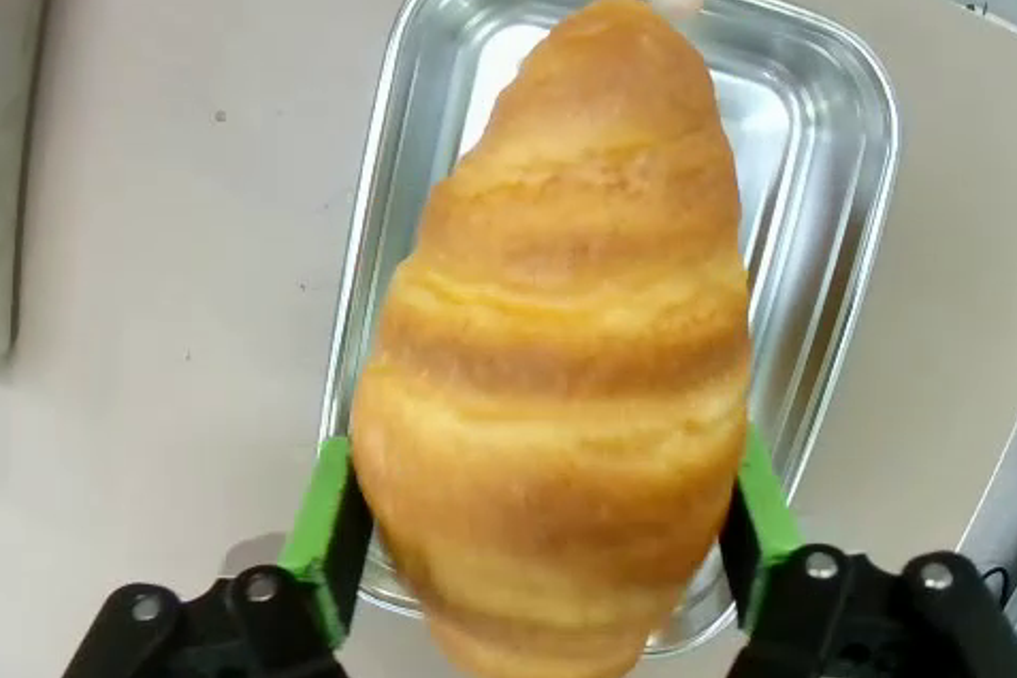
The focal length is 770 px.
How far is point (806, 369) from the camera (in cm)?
19.2
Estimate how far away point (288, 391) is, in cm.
25.0
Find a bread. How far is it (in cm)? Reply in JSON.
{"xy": [553, 367], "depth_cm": 9.6}
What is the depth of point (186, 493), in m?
0.262
